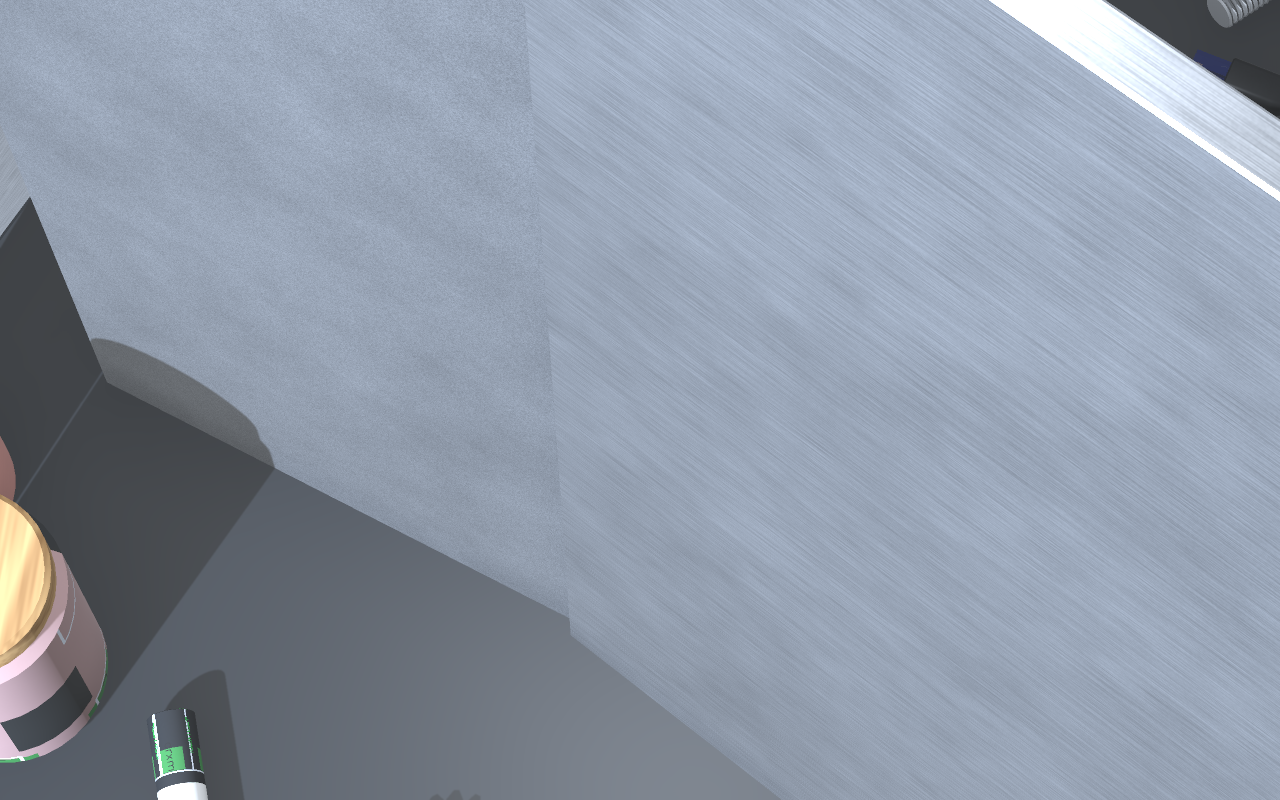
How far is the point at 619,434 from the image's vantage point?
984mm

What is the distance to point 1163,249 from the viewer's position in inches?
25.21

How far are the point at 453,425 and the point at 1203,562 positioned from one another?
400mm

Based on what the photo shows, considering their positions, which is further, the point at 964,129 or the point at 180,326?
the point at 180,326

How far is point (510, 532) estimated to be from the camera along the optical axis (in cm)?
117.3

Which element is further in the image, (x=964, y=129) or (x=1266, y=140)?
(x=964, y=129)

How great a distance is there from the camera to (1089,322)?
69.1cm

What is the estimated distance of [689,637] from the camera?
1112 millimetres

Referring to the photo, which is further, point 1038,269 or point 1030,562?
point 1030,562

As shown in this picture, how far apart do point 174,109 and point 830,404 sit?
247 millimetres

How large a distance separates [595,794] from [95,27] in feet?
1.303

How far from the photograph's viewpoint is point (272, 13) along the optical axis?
0.866 metres

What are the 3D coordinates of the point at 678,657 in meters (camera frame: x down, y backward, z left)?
(0.092, -1.143, -0.014)

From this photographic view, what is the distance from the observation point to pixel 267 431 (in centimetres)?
121.7

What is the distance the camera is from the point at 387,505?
1223mm

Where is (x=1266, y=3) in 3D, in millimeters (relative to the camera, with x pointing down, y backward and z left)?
(-164, -1322, -259)

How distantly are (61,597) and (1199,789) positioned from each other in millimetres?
442
